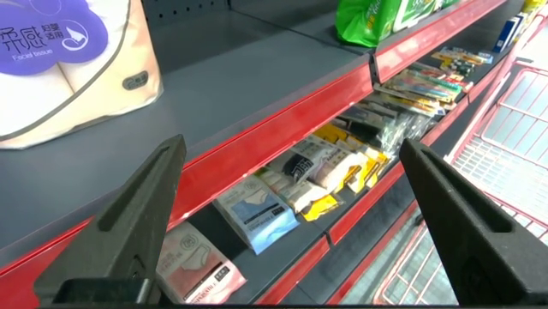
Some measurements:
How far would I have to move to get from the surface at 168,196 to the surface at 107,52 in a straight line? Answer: 18.8 cm
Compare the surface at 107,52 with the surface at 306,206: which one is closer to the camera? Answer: the surface at 107,52
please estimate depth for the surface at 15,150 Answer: 23.8 cm
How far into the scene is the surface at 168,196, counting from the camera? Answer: 10.5 cm
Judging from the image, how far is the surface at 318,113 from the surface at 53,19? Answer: 24.3 cm
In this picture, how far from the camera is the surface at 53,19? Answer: 19.7 cm
